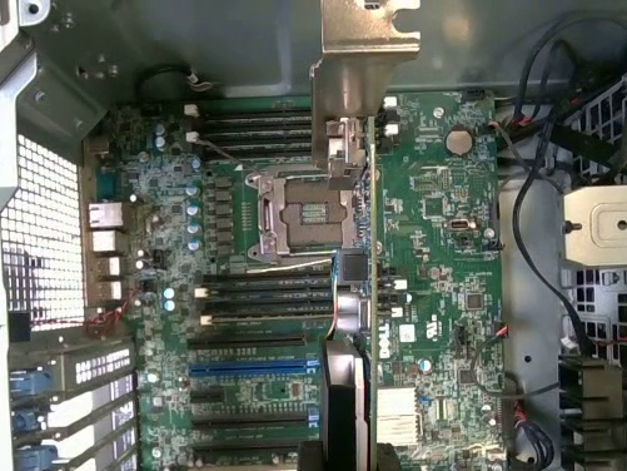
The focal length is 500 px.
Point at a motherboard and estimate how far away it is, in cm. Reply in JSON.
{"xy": [232, 259], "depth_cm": 37.7}
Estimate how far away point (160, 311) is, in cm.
37.9
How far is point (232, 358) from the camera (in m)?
0.38
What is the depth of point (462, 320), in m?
0.38
